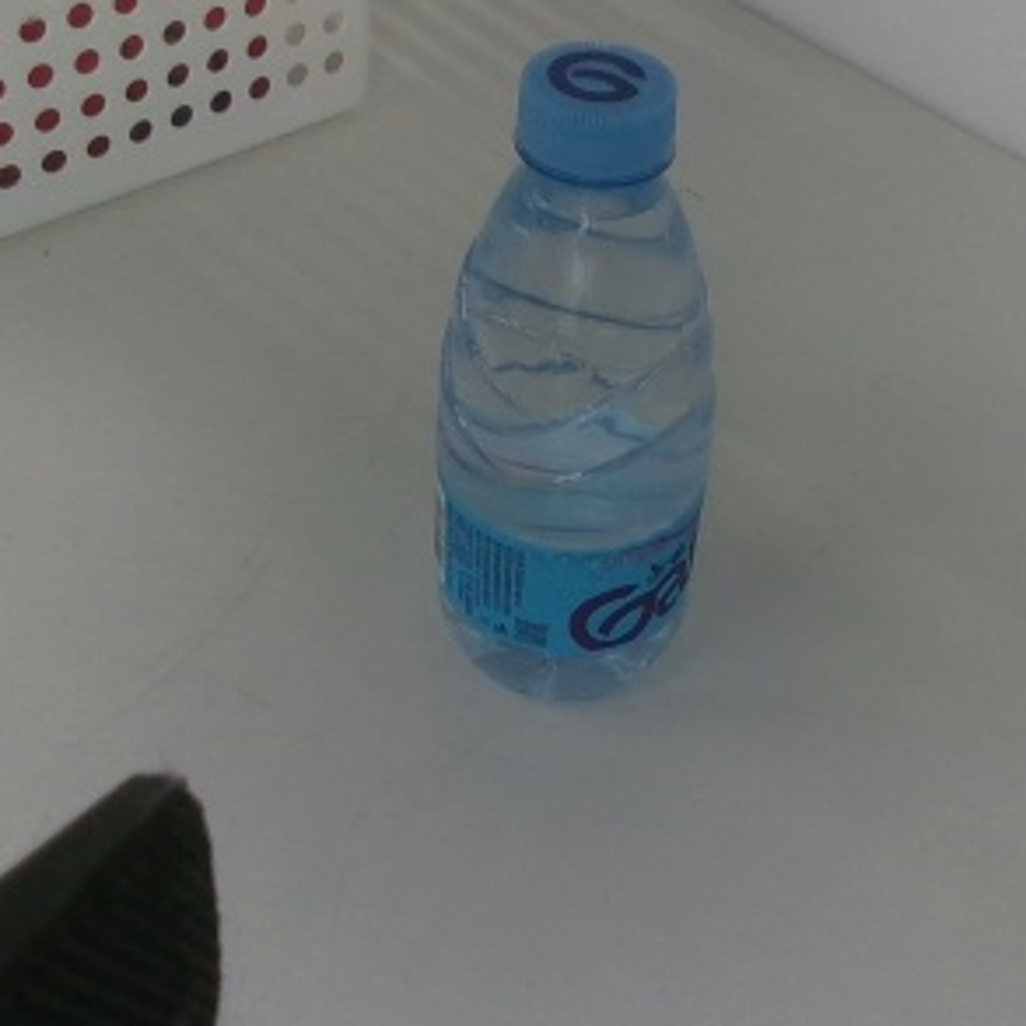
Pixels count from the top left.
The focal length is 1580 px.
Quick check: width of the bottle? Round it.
around 6 cm
